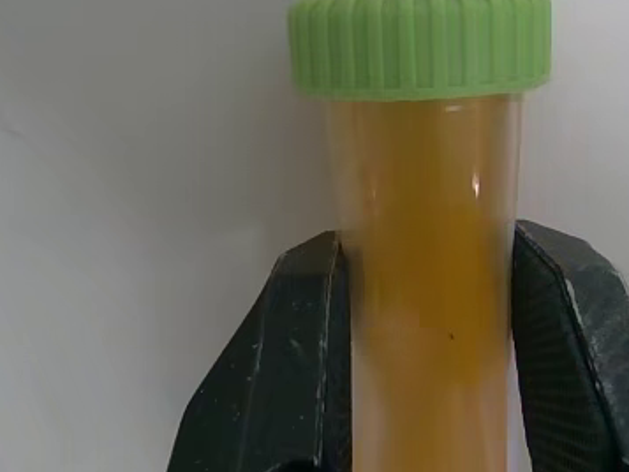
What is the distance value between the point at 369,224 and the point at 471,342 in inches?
0.79

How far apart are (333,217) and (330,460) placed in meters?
0.052

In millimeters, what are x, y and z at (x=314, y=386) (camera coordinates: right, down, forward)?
(0, 14, 67)

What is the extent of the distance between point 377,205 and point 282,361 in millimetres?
24

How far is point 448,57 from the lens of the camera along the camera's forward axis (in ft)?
0.236

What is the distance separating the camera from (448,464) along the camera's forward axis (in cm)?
9.4

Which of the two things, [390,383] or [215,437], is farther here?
[390,383]

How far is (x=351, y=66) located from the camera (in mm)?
75

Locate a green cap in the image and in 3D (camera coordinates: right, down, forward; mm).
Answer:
[421,46], at (11, -20, 72)

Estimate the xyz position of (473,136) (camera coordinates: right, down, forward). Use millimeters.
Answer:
(18, -12, 79)

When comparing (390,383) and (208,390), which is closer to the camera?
(208,390)

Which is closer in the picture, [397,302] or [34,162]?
[397,302]

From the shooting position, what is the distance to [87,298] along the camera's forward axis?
0.387 feet

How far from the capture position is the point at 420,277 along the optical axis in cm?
8.5

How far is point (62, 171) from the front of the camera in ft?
0.362

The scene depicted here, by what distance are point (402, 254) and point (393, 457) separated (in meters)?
0.030

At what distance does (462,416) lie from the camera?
91 mm

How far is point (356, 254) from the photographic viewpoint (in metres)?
0.089
